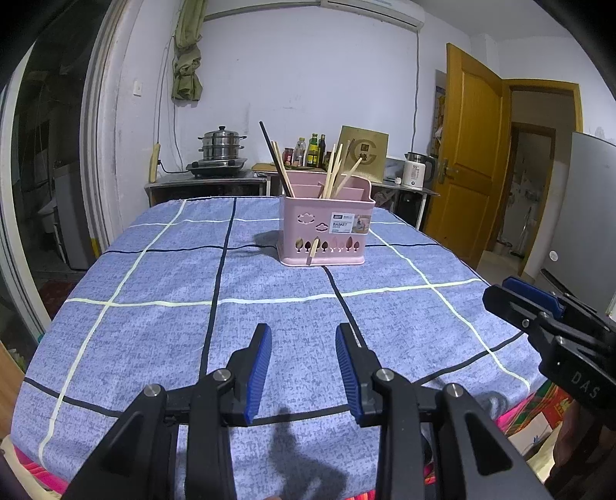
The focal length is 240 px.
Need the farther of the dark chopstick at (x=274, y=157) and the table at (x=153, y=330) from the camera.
The more distant is the dark chopstick.

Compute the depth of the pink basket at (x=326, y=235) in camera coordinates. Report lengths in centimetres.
36.9 cm or so.

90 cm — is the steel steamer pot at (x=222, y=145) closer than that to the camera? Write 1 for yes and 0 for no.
0

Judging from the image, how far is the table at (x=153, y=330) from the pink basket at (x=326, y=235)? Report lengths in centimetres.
They're about 28.1 cm apart.

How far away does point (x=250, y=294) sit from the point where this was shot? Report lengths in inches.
Depth: 11.8 in.

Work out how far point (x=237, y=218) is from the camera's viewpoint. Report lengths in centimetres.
Close to 54.5 cm.

